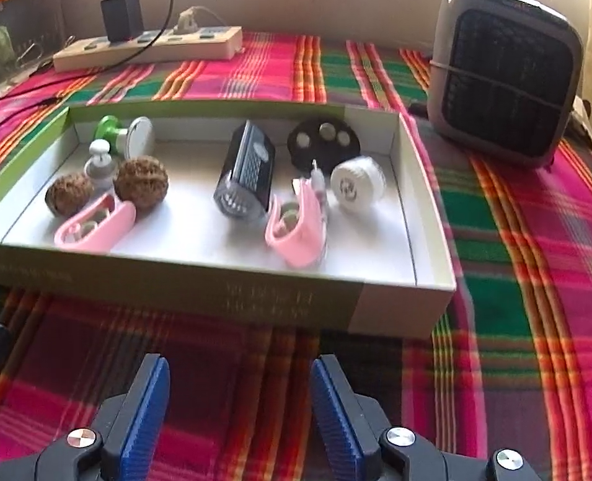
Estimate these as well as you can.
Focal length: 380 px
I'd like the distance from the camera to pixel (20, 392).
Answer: about 12.2 centimetres
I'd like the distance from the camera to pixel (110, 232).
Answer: about 17.6 centimetres
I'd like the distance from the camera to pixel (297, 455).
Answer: about 12.1 centimetres
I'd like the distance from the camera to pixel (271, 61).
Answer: about 40.5 centimetres
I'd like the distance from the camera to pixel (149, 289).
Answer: about 14.6 centimetres
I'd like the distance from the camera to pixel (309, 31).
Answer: about 51.6 centimetres
